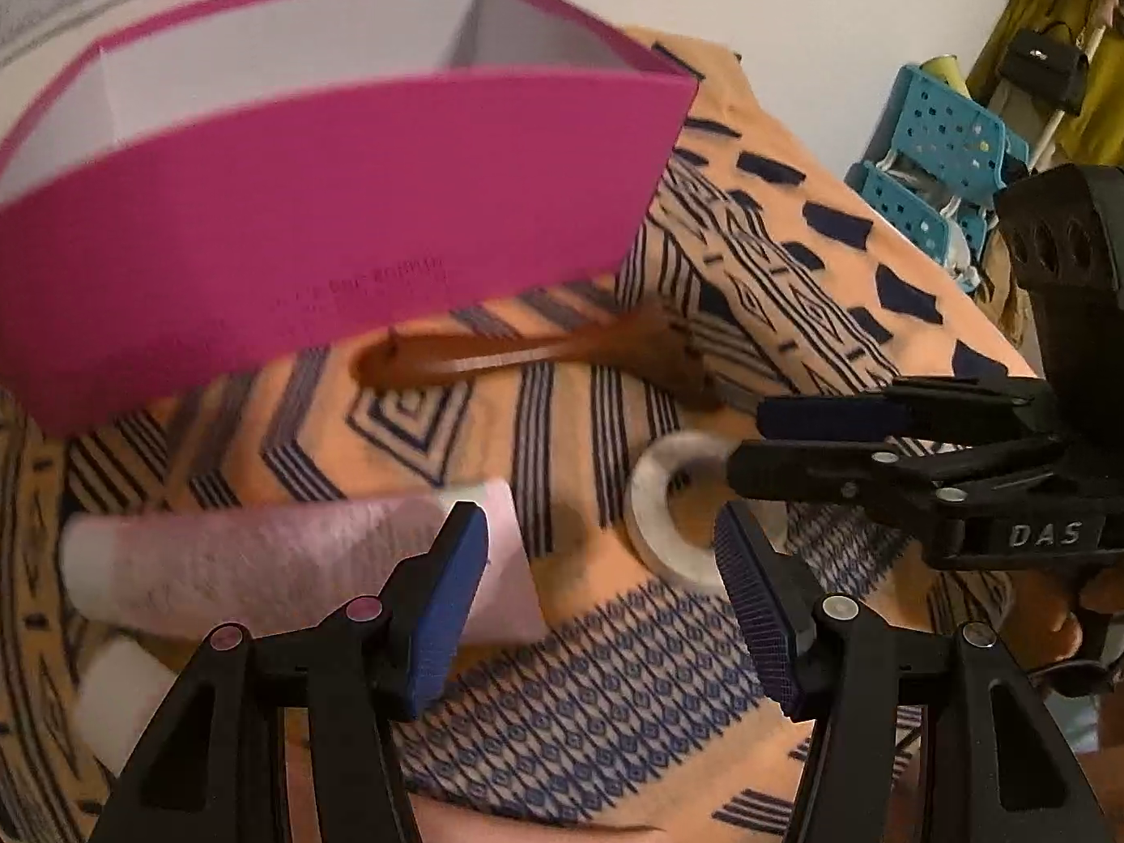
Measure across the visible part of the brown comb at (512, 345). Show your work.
Actual size: about 12.5 cm
Edges: (386, 337), (703, 358)
Size in the image = sqrt((703 - 386)^2 + (358 - 337)^2) = 318 px
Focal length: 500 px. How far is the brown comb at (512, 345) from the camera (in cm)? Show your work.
Distance = focal length * actual size / size in the image = 500 * 12.5 / 318 = 19.7 cm
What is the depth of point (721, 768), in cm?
11.5
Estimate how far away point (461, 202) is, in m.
0.160
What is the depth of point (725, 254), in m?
0.277
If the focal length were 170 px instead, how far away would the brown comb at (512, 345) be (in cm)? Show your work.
Distance = focal length * actual size / size in the image = 170 * 12.5 / 318 = 6.7 cm
